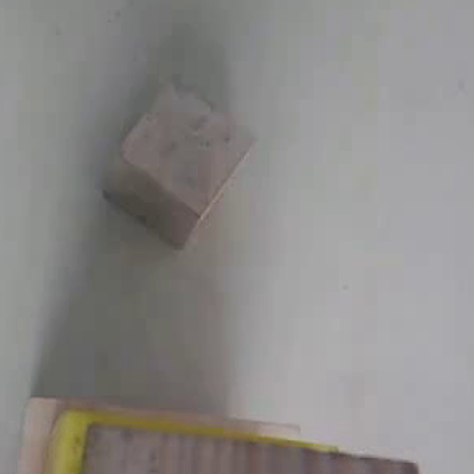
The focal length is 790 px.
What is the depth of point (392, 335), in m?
0.346
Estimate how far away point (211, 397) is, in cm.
31.9
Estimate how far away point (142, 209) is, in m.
0.315
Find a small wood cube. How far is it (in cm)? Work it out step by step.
Pixel: (171, 169)
Endpoints: (137, 217), (212, 109)
Size in the image = √((212 - 137)² + (217 - 109)²) = 131 px
True size ≈ 5.2 cm
Distance = focal length · true size / size in the image = 790 · 5.2 / 131 = 31.4 cm
